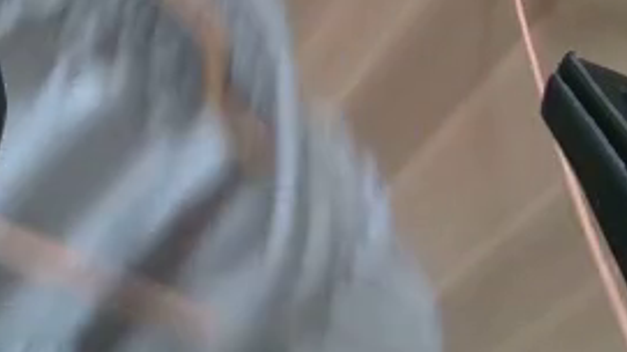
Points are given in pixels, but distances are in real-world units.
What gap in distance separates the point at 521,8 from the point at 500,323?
1.045 feet

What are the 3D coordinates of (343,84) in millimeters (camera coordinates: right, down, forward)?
(28, -89, 738)

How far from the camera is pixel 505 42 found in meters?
0.633

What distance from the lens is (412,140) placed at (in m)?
0.720

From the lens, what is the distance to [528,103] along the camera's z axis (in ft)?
2.145

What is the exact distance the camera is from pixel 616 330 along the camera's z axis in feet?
2.349

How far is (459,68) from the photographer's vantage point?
66.4 cm

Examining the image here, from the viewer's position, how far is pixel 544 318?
745 mm

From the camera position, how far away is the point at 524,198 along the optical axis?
0.697 metres

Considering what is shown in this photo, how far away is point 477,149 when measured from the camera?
0.695m

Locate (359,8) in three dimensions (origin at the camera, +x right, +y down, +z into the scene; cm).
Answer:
(4.1, -15.1, 67.5)

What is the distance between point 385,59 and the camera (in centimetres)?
68.7

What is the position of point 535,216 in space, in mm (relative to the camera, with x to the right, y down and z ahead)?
(195, 34, 700)
